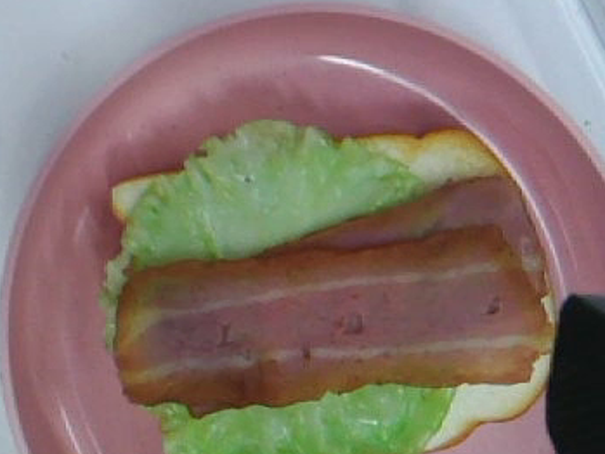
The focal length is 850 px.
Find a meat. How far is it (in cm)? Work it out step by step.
Position in the image: (273, 330)
Opposite edges: (117, 341), (540, 299)
Span in the image = √((540 − 117)² + (341 − 299)²) = 425 px
Actual span ≈ 13.4 cm
Distance = focal length × actual span ÷ span in the image = 850 × 13.4 ÷ 425 = 26.8 cm
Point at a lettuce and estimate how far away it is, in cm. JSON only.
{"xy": [264, 184], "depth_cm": 27.4}
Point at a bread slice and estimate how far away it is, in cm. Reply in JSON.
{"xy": [446, 156], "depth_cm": 28.5}
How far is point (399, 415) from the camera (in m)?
0.267
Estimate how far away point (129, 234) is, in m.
0.272
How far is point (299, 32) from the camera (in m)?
0.290
